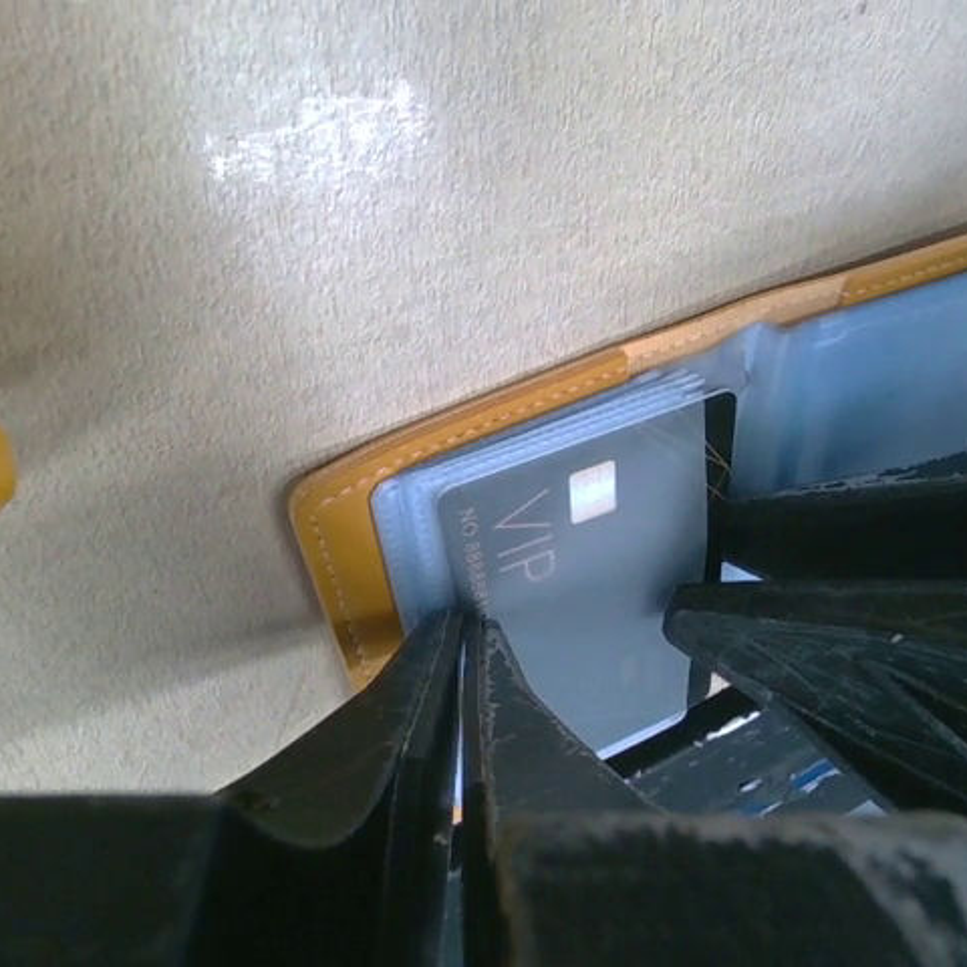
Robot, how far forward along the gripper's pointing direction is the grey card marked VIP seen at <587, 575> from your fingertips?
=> 0.5 in
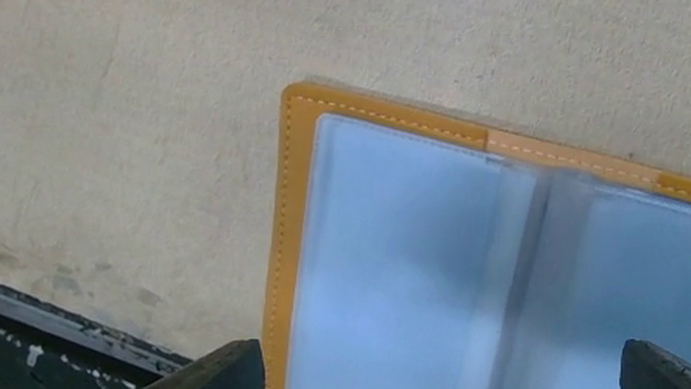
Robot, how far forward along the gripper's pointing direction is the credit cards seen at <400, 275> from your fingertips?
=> 1.6 in
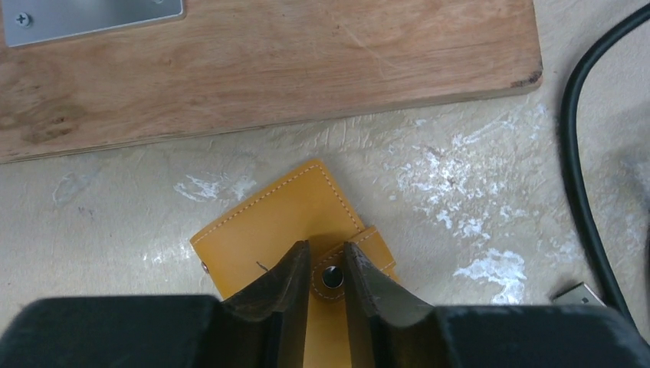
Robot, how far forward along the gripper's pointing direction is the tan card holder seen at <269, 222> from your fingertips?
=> 0.5 in
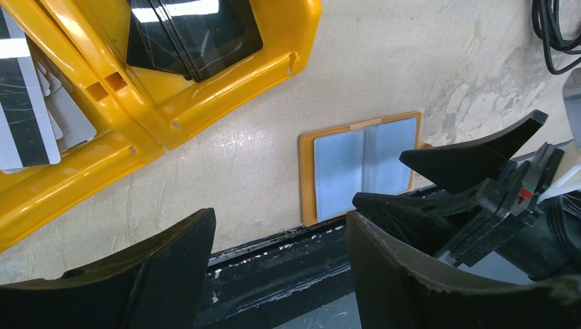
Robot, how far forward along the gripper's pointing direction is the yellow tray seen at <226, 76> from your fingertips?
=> 4.1 in
